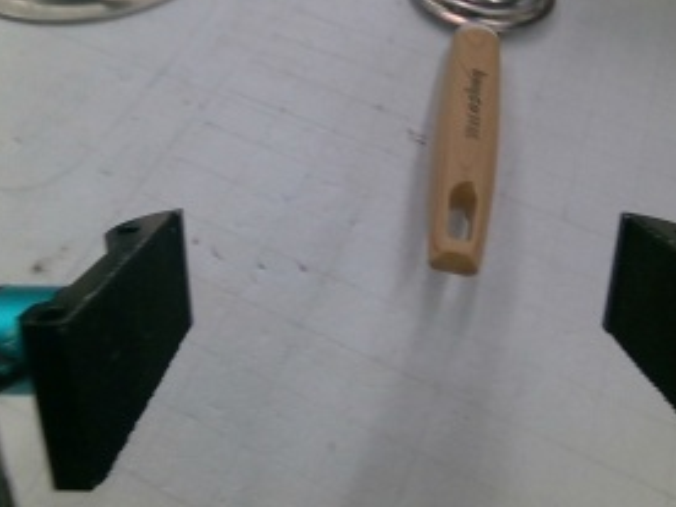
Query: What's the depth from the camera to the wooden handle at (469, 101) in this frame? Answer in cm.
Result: ~19.7 cm
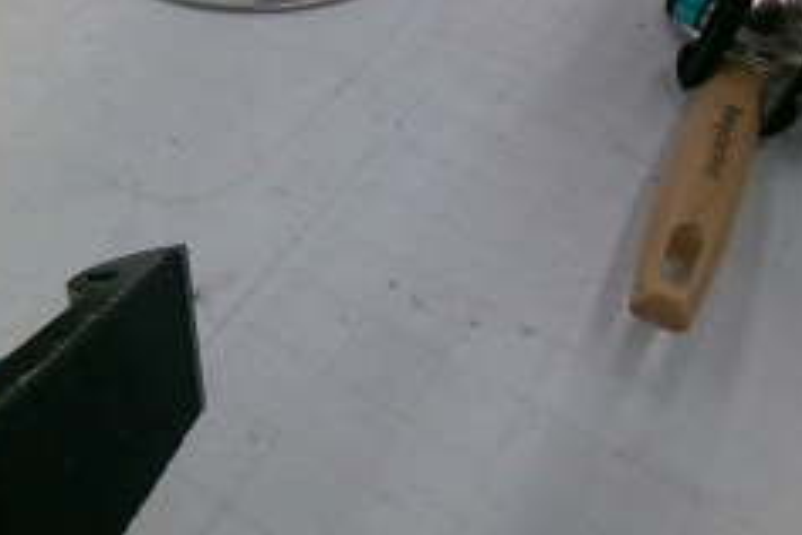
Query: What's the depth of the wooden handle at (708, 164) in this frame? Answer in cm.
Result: ~21.9 cm
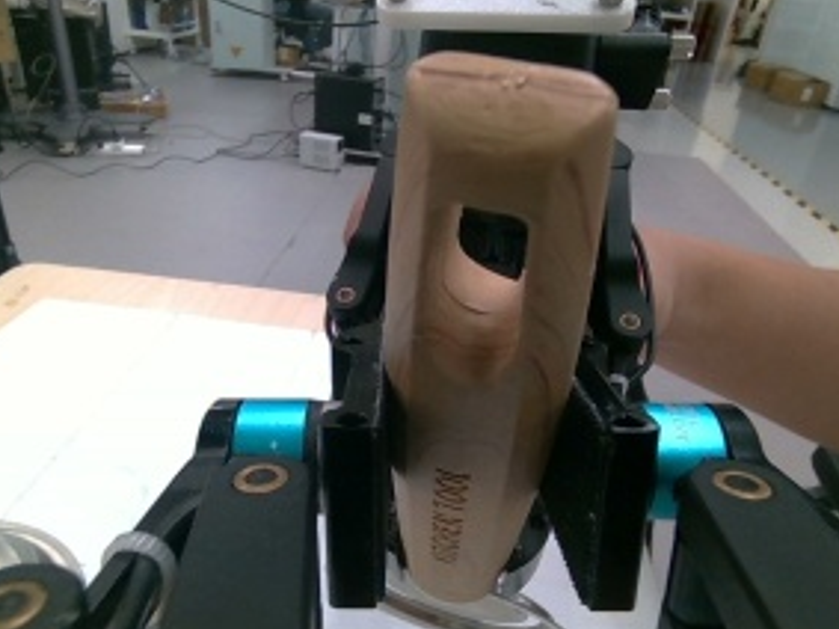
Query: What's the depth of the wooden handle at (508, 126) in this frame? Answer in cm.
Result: ~7.0 cm
